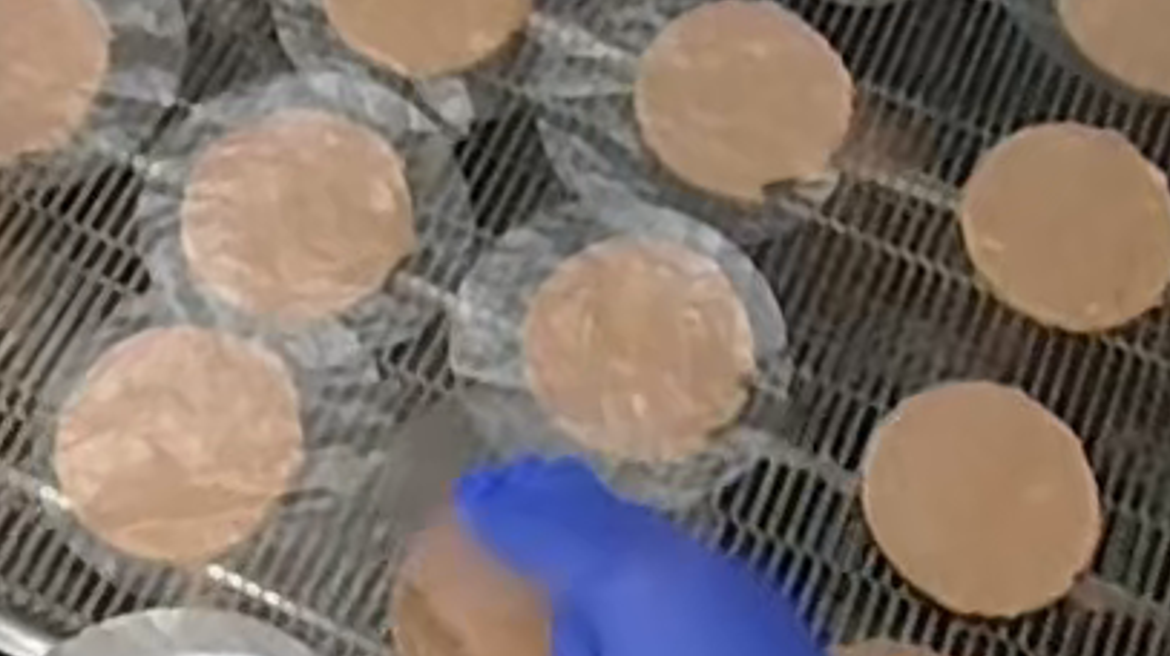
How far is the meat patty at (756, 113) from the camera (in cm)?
67.2
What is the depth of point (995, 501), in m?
0.61
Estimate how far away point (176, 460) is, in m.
0.60
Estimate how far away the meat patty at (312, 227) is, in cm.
63.9
